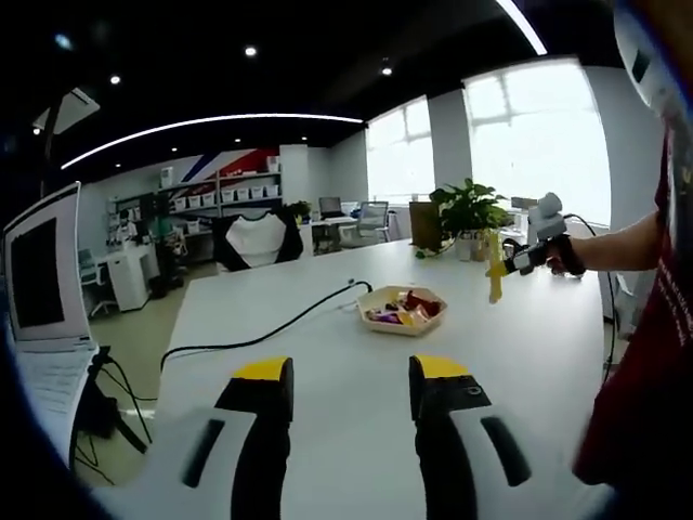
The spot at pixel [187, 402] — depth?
23.2 centimeters

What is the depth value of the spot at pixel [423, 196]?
316.9 centimeters

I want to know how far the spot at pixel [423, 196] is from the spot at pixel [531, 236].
236.1 centimeters

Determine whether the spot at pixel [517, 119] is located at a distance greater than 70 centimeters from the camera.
yes

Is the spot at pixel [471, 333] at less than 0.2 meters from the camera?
no

